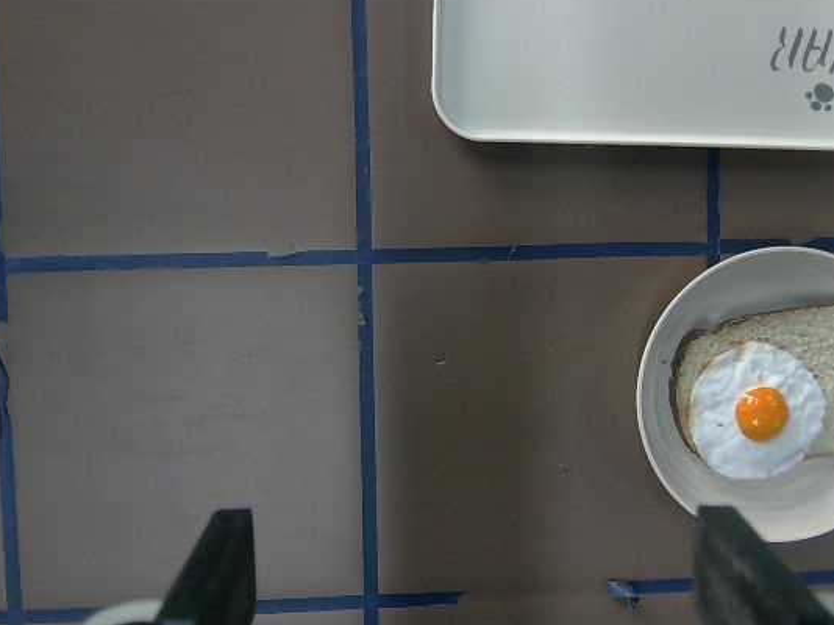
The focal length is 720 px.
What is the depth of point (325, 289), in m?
0.48
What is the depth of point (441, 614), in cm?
50.0
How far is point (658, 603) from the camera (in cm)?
50.8
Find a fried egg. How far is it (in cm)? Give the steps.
Location: (756, 405)
Edge pixels: (715, 470), (792, 355)
Apparent size = sqrt((792 - 715)^2 + (470 - 355)^2) = 138 px
Physical size: about 9.2 cm
Depth = focal length * physical size / apparent size = 720 * 9.2 / 138 = 48.0 cm
